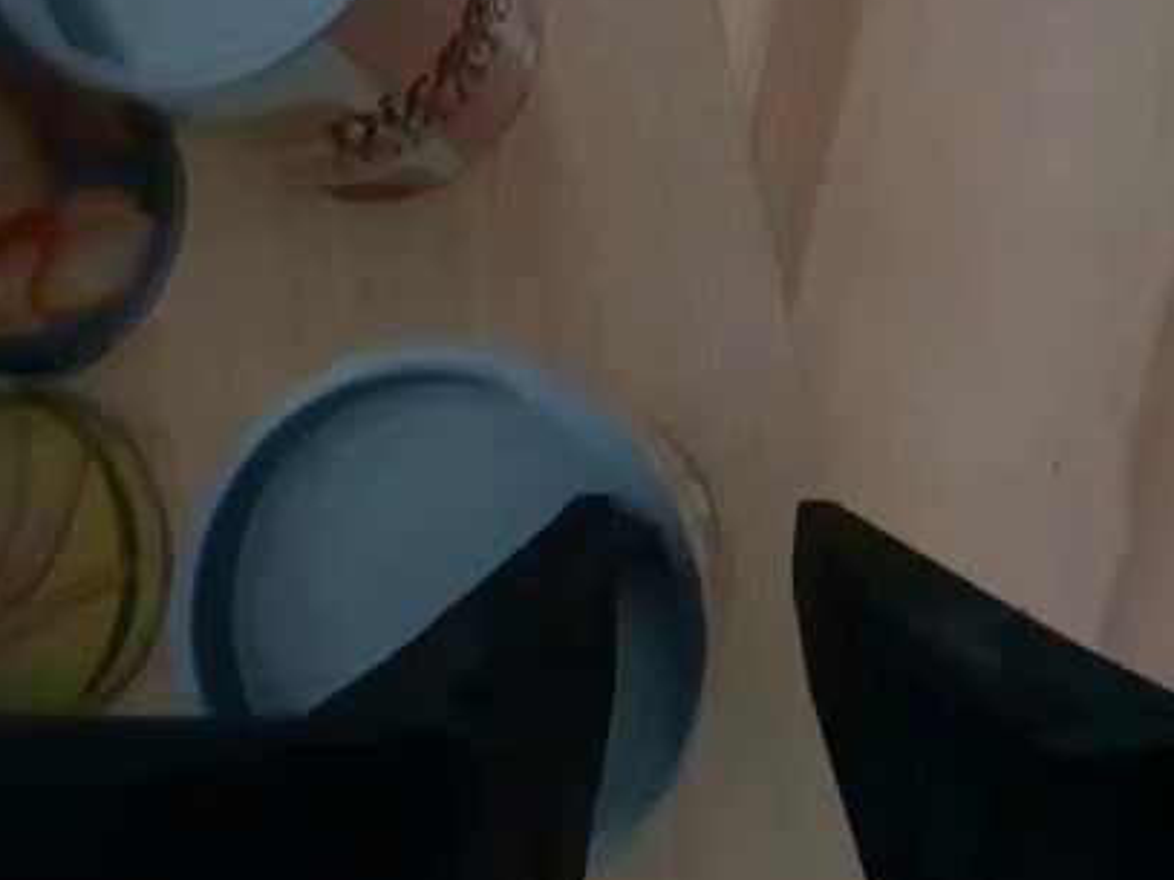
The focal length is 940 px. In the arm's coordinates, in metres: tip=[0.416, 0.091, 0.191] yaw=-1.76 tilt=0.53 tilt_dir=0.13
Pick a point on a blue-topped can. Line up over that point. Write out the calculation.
Blue-topped can: at (387, 540)
Spot straight below the gripper: (724, 552)
Gap right in the image ≈ -0.039 m
Gap up in the image ≈ 0.002 m
Image right, in the arm's axes = (cos(yaw), sin(yaw)) = (cos(-1.76), sin(-1.76)) = (-0.188, -0.982)
Image up, in the arm's axes = (-sin(yaw), cos(yaw)) = (0.982, -0.188)
Move = gap right · image right + gap up · image up = -0.039 · (-0.188, -0.982) + 0.002 · (0.982, -0.188) = (0.009, 0.038) m
New position = tip + move = (0.416, 0.091) + (0.009, 0.038) = (0.425, 0.129) m
Distance to move = √(0.009² + 0.038²) = 0.039 m
Lined up before moving (within 0.02 m)? 0.039 ≥ 0.02, so no
